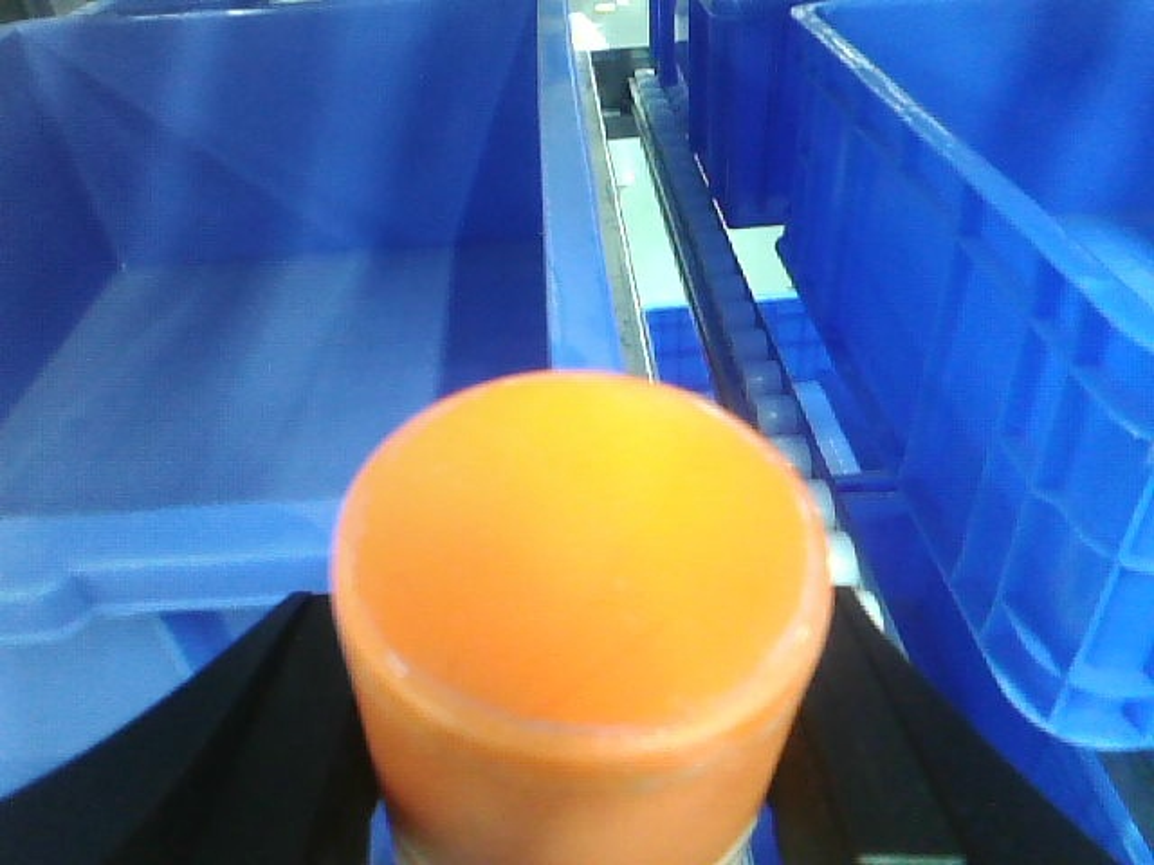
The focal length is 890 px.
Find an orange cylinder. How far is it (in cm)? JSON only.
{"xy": [583, 595], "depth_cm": 7.6}
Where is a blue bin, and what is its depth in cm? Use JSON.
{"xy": [967, 247], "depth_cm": 33.5}
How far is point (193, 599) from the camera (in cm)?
18.4
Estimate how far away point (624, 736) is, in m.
0.069
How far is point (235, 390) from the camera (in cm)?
51.7
